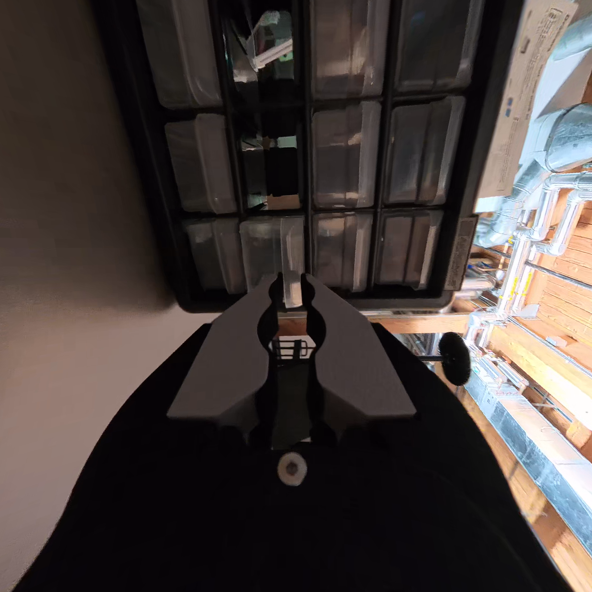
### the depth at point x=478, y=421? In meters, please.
3.479 meters or so.

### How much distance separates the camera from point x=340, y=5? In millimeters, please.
126 millimeters.

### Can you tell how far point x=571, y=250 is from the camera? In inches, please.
99.4 inches or so.

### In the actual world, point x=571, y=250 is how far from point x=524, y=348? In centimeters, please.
About 112.3 centimeters apart.

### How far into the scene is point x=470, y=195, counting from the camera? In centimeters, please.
Maybe 14.9 centimeters.

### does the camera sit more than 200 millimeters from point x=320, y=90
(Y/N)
N

